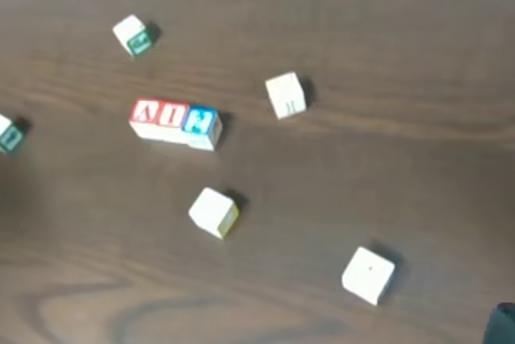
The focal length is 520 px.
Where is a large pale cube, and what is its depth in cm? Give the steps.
Location: (368, 271)
Edges: (347, 265), (387, 285)
Size in the image = √((387 - 347)² + (285 - 265)²) = 45 px
Real size ≈ 3.3 cm
Depth = focal length · real size / size in the image = 520 · 3.3 / 45 = 38.1 cm
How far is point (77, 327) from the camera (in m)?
0.473
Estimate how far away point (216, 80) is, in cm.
57.5
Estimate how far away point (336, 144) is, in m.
0.503
